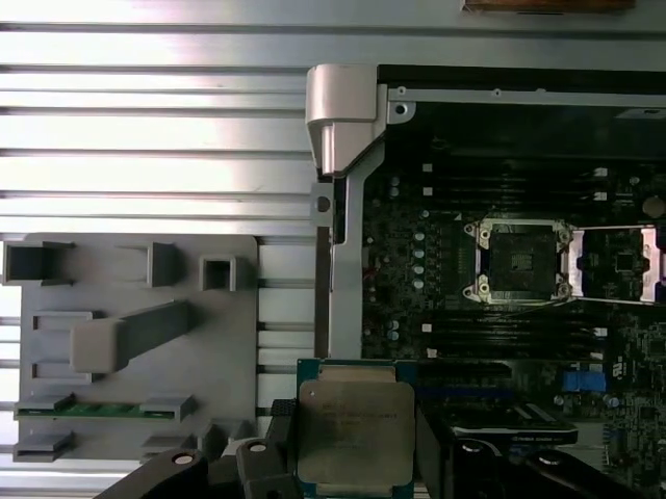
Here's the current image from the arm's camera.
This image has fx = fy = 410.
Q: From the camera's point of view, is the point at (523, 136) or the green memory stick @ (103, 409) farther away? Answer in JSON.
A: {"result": "green memory stick @ (103, 409)"}
